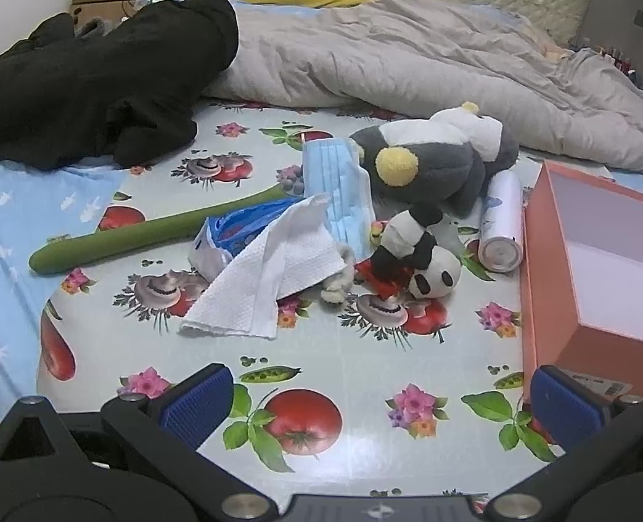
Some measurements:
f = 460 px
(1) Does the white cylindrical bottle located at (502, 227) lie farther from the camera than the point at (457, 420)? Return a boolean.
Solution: True
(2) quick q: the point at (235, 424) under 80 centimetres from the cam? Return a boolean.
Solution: True
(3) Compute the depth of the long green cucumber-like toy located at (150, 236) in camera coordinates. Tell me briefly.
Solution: Roughly 55.3 centimetres.
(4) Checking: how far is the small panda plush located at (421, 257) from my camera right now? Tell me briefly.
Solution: Maybe 52.2 centimetres.
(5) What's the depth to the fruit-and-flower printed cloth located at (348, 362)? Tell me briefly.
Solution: 46.4 centimetres.
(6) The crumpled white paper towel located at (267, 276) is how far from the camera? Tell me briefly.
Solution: I'd estimate 50.1 centimetres.
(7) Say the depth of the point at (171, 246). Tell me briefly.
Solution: Around 56.8 centimetres.
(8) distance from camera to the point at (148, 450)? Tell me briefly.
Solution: The depth is 7.6 centimetres.
